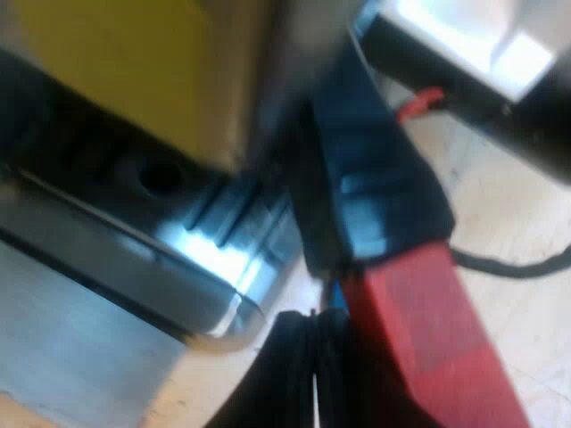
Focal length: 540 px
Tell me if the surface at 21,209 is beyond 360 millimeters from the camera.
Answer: no
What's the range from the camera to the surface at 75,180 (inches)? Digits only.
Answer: 9.2
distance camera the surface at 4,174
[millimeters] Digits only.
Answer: 232
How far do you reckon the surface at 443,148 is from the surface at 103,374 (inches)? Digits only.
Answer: 8.9
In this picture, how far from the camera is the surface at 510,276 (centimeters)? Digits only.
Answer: 31.2
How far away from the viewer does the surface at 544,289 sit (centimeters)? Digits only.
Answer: 31.4
